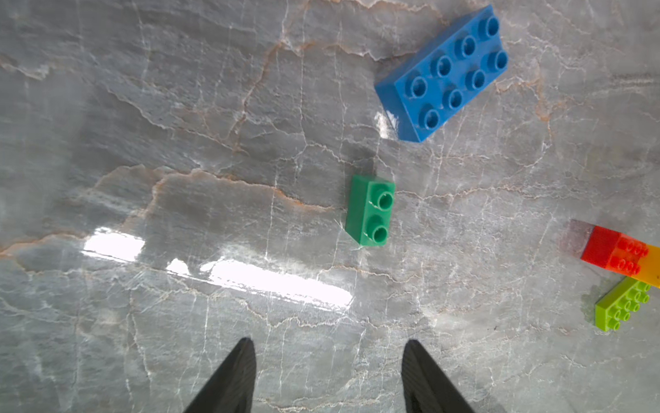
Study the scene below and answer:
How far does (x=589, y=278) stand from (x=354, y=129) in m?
0.29

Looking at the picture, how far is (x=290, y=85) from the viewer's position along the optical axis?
125 millimetres

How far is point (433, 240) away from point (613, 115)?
0.18m

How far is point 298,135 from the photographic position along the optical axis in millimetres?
133

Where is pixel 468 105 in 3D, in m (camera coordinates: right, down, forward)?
(0.083, -0.057, 0.166)

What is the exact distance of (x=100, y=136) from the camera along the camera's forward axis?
105mm

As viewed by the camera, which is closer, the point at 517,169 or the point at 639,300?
the point at 517,169

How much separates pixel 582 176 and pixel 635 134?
6.7 centimetres

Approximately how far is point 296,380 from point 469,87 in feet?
0.60

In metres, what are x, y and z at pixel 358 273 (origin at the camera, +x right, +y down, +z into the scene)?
(0.018, 0.038, 0.168)

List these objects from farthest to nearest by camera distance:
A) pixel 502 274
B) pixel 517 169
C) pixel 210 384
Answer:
pixel 502 274
pixel 517 169
pixel 210 384

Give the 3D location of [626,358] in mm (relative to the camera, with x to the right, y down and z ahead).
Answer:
(377, 180, 361)

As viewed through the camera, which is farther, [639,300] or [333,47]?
[639,300]

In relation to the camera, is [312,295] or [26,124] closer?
[26,124]

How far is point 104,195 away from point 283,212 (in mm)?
75

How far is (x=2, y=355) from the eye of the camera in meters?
0.11

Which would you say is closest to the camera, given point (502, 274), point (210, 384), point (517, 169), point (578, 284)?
point (210, 384)

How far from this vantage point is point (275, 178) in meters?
0.13

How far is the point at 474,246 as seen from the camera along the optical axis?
199 mm

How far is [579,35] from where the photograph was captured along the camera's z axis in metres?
0.18

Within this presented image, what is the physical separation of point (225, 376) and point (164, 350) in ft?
0.28

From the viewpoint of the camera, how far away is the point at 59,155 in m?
0.10

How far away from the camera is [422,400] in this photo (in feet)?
0.25
